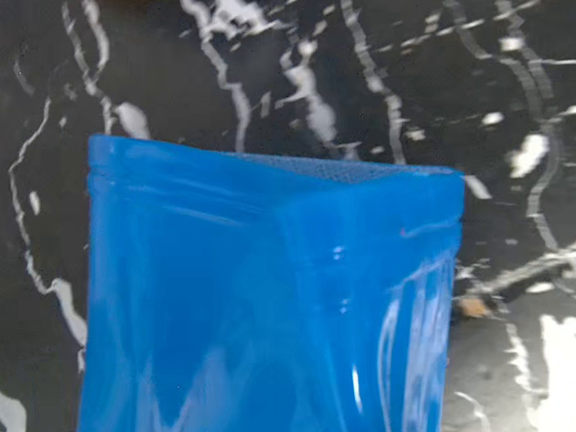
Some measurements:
- Would the spot at pixel x=479, y=16 be more than 0.1 metres from the camera in this shot?
- Yes.
- How far from the spot at pixel x=479, y=16 is the spot at pixel x=541, y=82 in m? Tell me briefly.
- ~0.030 metres
- How much distance separates the camera from the small twig near x=559, y=259 in m? Tell me briefly.
- The camera is 0.136 metres from the small twig near x=559, y=259.
- Pick the farther one: the spot at pixel x=487, y=368 or the spot at pixel x=51, y=93. Tell me briefly.
- Looks like the spot at pixel x=51, y=93.
- The spot at pixel x=472, y=351 is how far from the camera in m? Tell me briefly.
- Roughly 0.146 metres from the viewpoint.
- Looking at this photo, what's the depth of the spot at pixel x=460, y=335 in m? Tell me briefly.
- Looks like 0.148 metres.
- Determine the distance from the small twig near x=559, y=259 to the spot at pixel x=460, y=335. I need it in m. Tell me briefly.
- approx 0.043 metres
